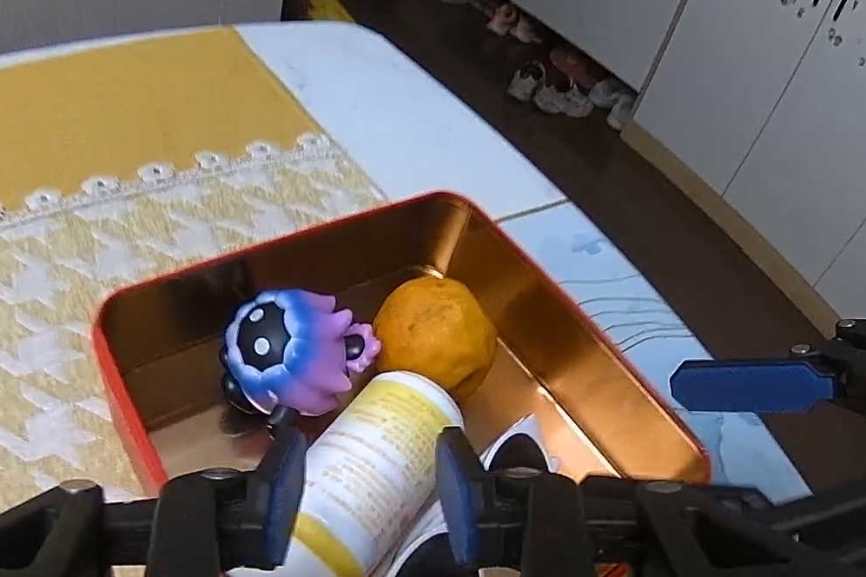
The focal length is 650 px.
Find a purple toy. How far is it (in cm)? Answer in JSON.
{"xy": [292, 349], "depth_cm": 23.8}
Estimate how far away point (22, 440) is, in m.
0.242
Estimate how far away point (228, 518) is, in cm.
9.8
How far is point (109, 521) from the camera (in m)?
0.090
